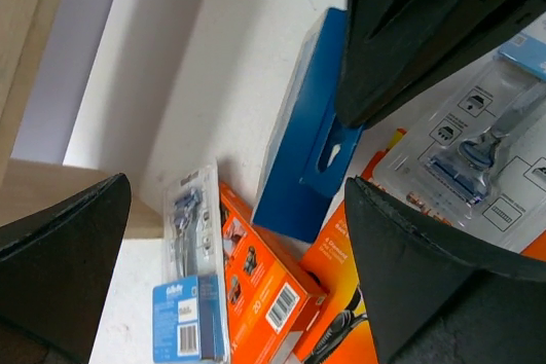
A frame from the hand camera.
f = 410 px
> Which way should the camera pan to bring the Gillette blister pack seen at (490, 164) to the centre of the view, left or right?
right
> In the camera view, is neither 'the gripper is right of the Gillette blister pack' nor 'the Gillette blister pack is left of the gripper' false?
no
